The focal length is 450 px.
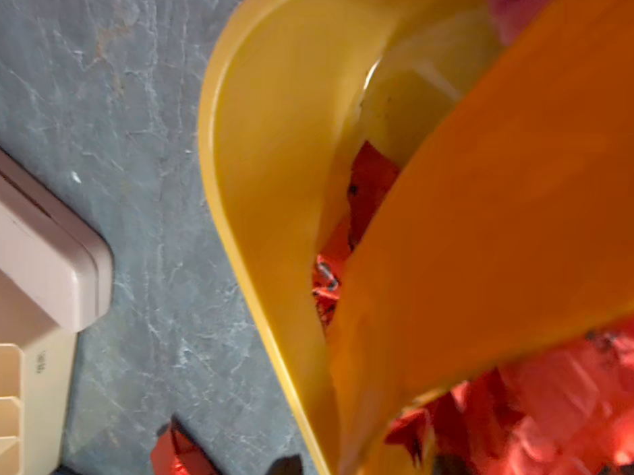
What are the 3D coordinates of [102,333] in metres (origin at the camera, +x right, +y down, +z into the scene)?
(-0.167, 0.070, 0.381)

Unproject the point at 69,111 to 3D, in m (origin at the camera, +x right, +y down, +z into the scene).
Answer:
(-0.142, -0.069, 0.280)

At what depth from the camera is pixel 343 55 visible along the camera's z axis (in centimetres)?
14.5

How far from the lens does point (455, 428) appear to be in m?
0.116

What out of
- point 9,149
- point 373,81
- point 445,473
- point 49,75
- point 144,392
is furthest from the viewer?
point 144,392

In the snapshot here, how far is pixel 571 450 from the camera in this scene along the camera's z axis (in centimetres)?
9.7

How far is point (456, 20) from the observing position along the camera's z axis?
134mm

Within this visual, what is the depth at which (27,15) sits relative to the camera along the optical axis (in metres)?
0.264

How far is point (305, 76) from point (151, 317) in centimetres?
23.8

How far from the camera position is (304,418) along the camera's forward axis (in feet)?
0.501

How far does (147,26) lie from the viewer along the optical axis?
0.712 ft

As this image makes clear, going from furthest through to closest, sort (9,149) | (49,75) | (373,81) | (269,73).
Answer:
(9,149) → (49,75) → (373,81) → (269,73)

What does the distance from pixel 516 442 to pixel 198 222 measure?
19.6 cm

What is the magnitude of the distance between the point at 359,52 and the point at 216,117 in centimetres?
5.5

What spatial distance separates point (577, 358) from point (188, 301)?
241 millimetres

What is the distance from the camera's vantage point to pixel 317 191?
0.159 meters

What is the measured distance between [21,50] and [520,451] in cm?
31.9

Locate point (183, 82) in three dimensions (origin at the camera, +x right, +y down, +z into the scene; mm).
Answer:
(-61, -68, 218)

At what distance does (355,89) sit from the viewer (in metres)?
0.158

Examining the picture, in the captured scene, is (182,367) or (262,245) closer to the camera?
(262,245)

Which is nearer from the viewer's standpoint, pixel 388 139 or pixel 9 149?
pixel 388 139

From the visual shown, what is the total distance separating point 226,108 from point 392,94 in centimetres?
6.1

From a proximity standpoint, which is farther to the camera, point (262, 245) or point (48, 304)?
point (48, 304)
